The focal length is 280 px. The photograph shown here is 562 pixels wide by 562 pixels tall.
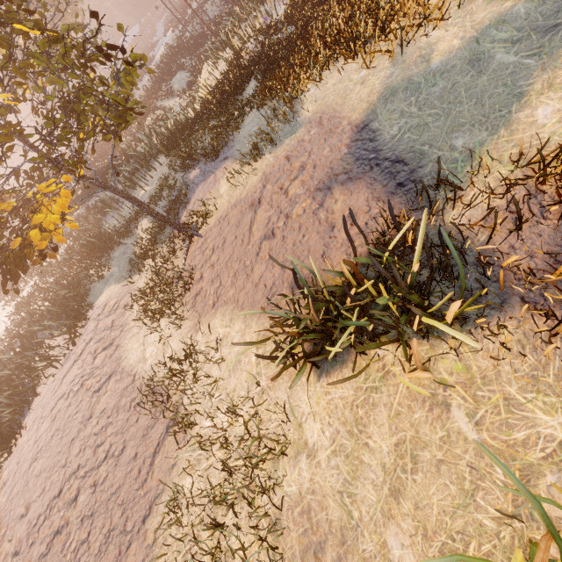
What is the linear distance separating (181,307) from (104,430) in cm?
312

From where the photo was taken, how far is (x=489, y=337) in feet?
9.70

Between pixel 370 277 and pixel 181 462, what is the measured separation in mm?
4459

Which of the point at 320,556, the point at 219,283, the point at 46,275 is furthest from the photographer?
the point at 46,275

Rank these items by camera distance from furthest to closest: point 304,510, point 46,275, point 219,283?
point 46,275
point 219,283
point 304,510

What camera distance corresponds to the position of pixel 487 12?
179 inches

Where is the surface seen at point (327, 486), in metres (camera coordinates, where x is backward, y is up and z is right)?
(-3.39, -2.48, 0.56)

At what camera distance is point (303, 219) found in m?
5.59

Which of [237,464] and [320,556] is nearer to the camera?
[320,556]

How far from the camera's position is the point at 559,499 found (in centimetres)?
226

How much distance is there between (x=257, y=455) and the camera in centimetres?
400

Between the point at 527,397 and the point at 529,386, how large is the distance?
3.9 inches

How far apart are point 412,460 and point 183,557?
353cm

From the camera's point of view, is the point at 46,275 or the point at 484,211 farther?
the point at 46,275

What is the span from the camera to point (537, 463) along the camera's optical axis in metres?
2.41

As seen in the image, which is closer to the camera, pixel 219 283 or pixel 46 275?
pixel 219 283

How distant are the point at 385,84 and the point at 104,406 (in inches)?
369

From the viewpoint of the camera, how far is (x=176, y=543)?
162 inches

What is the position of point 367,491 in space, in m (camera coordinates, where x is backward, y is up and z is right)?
(-3.12, -2.33, 0.96)

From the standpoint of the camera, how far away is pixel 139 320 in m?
8.05

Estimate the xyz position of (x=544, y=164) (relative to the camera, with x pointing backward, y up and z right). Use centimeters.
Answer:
(-301, 124, 282)

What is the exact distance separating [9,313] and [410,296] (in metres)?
21.0

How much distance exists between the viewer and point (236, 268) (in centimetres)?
645
